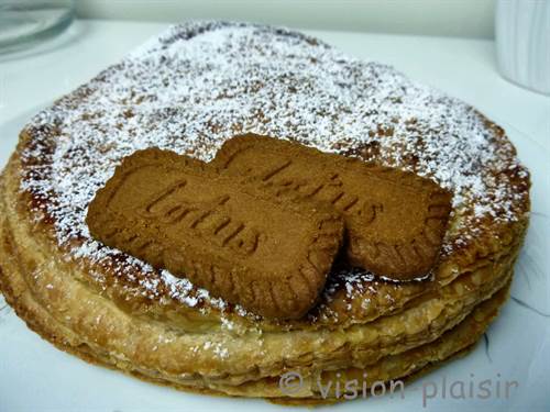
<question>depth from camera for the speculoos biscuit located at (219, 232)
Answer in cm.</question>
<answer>23.0</answer>
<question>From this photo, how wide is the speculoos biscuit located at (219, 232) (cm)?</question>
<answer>2.7</answer>
